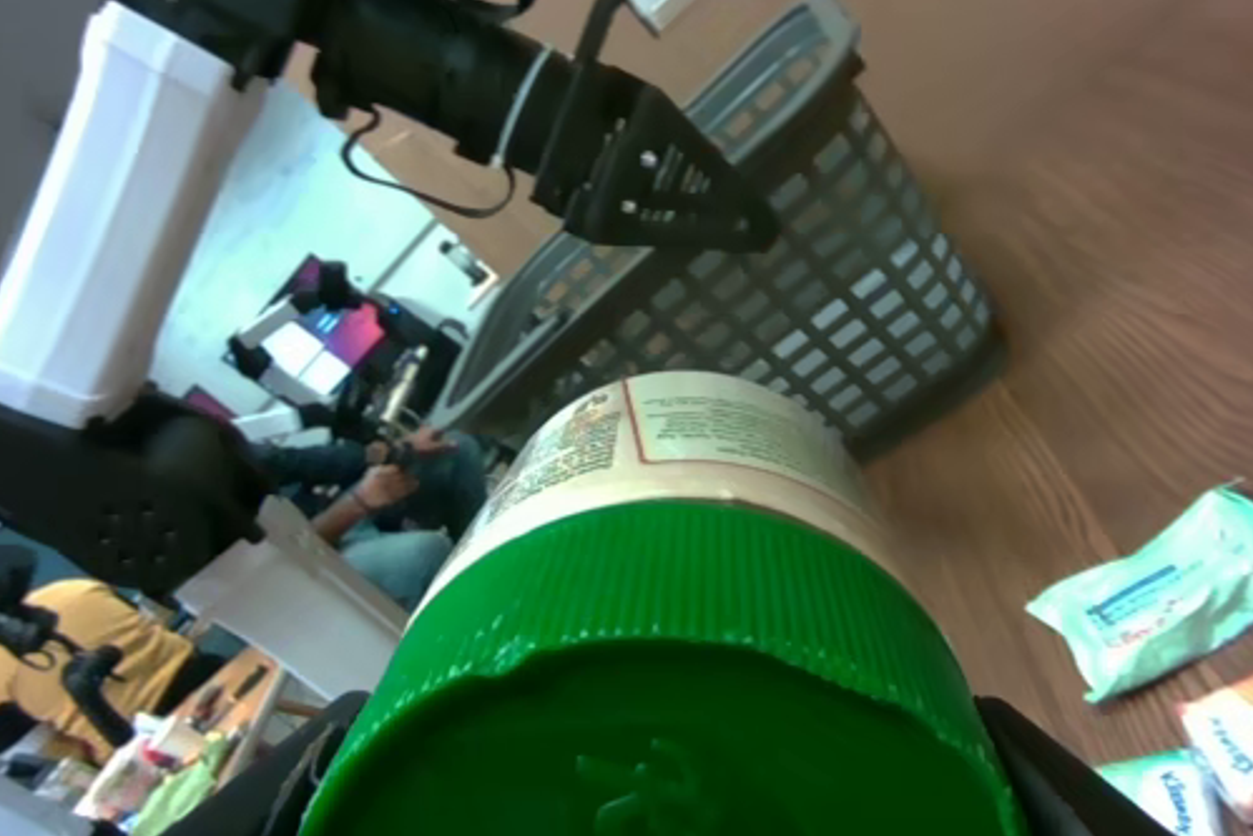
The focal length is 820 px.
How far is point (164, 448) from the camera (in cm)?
39.4
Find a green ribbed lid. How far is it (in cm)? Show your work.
Location: (669, 719)
Endpoints: (372, 699), (970, 699)
Size in pixels = 970 - 372 = 598 px
Real size: about 5.4 cm
Depth = focal length * real size / size in pixels = 820 * 5.4 / 598 = 7.4 cm
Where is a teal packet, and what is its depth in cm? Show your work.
Location: (1171, 598)
Endpoints: (1153, 542), (1215, 645)
Size in pixels = sqrt((1215 - 1153)^2 + (645 - 542)^2) = 120 px
Real size: about 5.9 cm
Depth = focal length * real size / size in pixels = 820 * 5.9 / 120 = 40.3 cm
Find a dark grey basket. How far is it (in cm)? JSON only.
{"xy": [842, 317], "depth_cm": 58.8}
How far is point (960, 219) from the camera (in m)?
0.846
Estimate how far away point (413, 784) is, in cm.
7.0
